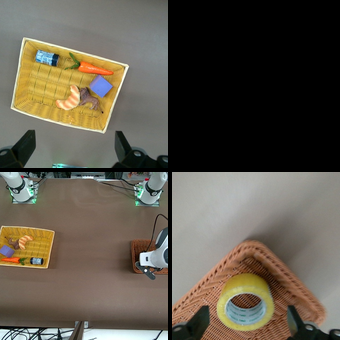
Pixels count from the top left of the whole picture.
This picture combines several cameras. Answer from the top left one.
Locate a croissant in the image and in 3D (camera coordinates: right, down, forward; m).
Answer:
[68, 99], at (-0.062, 0.065, 0.554)

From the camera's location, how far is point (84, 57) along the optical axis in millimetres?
496

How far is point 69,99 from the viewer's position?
0.553 m

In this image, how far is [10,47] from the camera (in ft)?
1.757

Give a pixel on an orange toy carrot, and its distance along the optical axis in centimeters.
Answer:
[95,68], 52.6 centimeters

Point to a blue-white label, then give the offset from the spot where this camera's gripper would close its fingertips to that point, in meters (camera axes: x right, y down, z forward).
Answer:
(47,57), offset (-0.124, -0.155, 0.329)

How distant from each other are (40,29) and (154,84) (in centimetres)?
51.5

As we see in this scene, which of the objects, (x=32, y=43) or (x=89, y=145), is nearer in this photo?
(x=32, y=43)

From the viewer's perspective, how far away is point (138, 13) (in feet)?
1.689

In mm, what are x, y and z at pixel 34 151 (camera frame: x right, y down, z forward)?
(-230, 314, 630)

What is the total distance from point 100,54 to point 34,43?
0.254 metres

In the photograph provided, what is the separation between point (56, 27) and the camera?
522 mm

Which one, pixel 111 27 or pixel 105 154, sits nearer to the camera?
pixel 111 27

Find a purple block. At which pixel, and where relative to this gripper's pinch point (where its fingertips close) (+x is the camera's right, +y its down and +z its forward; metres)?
(101, 85), offset (0.073, -0.053, 0.341)

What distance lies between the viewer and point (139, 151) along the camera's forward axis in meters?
0.103

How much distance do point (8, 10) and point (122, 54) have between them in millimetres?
467

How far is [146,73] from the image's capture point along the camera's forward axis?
1.840 ft

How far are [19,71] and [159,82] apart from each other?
1.845ft

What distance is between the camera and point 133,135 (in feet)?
2.020

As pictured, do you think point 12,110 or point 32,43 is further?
point 12,110

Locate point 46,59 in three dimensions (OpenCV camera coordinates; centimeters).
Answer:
(-13.6, -8.8, 49.3)
